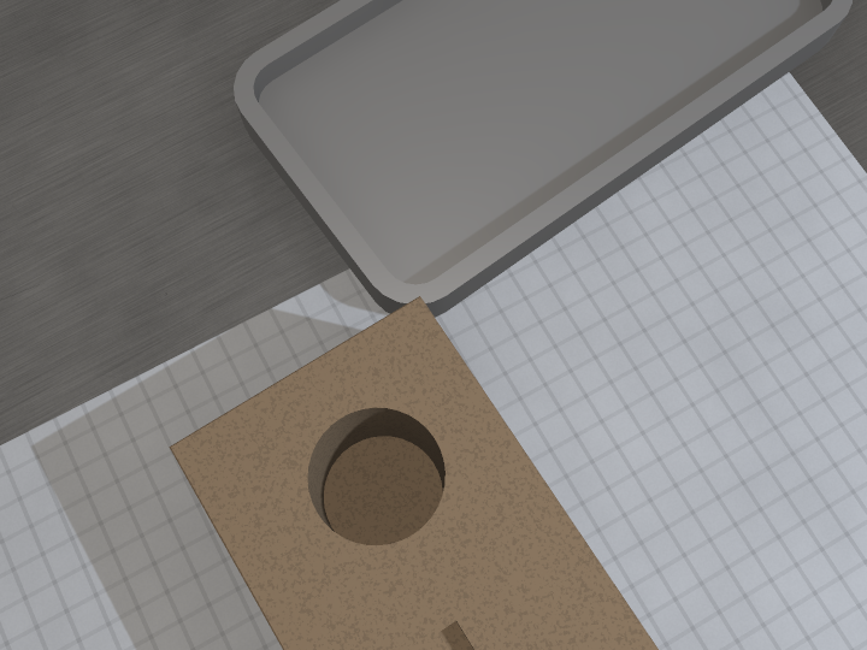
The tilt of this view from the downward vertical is 18°.
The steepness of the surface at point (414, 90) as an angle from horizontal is 0°.
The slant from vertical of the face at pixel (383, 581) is 90°.
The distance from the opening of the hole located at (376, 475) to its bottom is 4.6 centimetres.
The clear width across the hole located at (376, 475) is 4.1 centimetres.
